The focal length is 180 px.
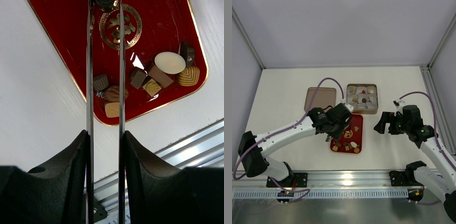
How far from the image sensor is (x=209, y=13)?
23.1 centimetres

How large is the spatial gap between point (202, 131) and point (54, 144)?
24.8cm

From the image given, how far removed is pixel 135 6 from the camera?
0.228 metres

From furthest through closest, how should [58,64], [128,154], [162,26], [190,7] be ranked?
1. [58,64]
2. [162,26]
3. [190,7]
4. [128,154]

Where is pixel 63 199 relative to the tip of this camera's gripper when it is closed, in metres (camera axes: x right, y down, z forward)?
(-0.010, 0.008, -0.092)

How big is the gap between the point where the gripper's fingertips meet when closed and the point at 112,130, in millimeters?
153

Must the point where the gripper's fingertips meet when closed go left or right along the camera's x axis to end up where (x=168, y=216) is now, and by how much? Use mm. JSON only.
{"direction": "right", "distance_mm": 19}

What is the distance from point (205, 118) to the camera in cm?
29.0

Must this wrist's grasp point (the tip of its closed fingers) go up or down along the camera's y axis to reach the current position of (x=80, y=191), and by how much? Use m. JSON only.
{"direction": "down", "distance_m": 0.020}

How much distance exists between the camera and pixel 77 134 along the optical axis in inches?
12.02

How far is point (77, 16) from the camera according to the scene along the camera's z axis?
0.233 m

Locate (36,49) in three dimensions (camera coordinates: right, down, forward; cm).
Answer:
(-10.4, -8.6, 25.1)

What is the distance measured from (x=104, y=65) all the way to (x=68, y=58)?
0.159ft

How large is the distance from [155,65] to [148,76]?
0.063 ft

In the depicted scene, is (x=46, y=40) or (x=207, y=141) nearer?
(x=46, y=40)

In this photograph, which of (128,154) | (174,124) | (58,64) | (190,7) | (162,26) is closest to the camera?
(128,154)

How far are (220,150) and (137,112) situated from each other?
16.8cm

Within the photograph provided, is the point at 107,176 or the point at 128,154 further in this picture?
the point at 107,176

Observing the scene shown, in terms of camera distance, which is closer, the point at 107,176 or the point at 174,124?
the point at 174,124

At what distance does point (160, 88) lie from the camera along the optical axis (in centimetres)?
25.5

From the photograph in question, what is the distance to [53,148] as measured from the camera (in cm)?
31.8

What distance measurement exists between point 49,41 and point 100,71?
7.9cm

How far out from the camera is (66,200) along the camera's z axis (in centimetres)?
6.0

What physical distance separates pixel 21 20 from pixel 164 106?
23.3cm

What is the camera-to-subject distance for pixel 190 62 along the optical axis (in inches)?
9.23

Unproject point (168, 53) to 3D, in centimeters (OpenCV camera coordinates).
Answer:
(7.3, -7.5, 23.7)

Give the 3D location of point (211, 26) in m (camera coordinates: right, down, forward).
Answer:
(0.128, -0.111, 0.237)
